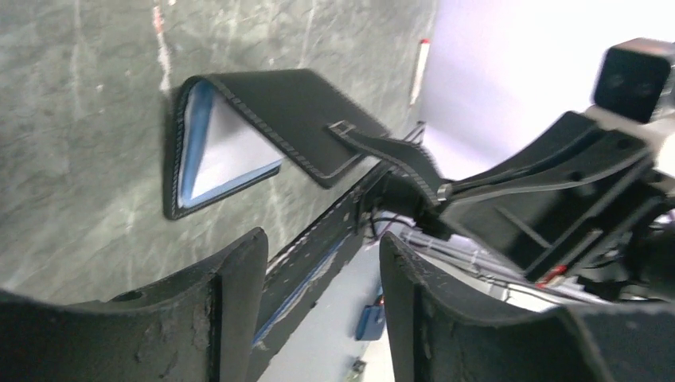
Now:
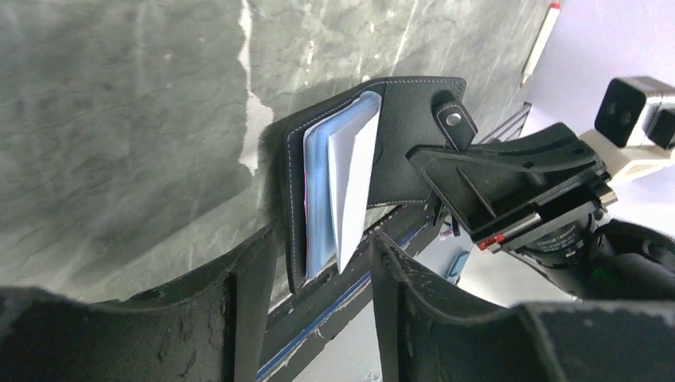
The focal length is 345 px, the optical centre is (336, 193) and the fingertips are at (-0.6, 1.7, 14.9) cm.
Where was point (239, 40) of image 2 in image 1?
[160, 73]
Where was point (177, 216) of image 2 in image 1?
[115, 229]
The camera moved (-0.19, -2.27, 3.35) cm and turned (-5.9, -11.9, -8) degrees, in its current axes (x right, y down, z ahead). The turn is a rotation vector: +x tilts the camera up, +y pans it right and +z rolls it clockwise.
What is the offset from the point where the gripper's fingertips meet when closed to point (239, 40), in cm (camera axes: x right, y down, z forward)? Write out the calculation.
Same point in image 1: (160, 73)
Lens distortion: small, but the parallax is too slight for a reliable depth
Depth: about 13.0 cm
Right of the camera = (x - centre x) * depth / focal length = (239 - 336) * 13.0 / 345 = -3.7 cm
Down from the camera = (y - centre y) * depth / focal length = (40 - 193) * 13.0 / 345 = -5.8 cm
Offset = (right, down, depth) - fingertips = (-3.7, -5.8, 13.0) - (-0.6, 1.7, 14.9) = (-3.1, -7.5, -1.9) cm
Is that point where the fingertips would close? no
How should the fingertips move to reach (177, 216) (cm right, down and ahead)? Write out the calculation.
Same point in image 1: (115, 229)
Lens distortion: small
Corrected for the turn = (115, 229) rotated by (5.9, 11.9, 8) degrees = (205, 168)
Shift in y = 168 - 216 = -48 px
Pixels from centre = 168 - 193 = -25 px
Depth = (focal length * move down - pixels from centre * move ahead) / shift = (345 * (-2.27) - (-25) * 3.35) / (-48) = (-783.15 - (-83.75)) / (-48) = -699.4 / (-48) = 14.6 cm
Right of the camera = (x - centre x) * depth / focal length = (177 - 336) * 14.6 / 345 = -6.7 cm
Down from the camera = (y - centre y) * depth / focal length = (216 - 193) * 14.6 / 345 = 1.0 cm
Offset = (right, down, depth) - fingertips = (-6.7, 1.0, 14.6) - (-0.6, 1.7, 14.9) = (-6.1, -0.7, -0.3) cm
Is that point where the fingertips would close? no
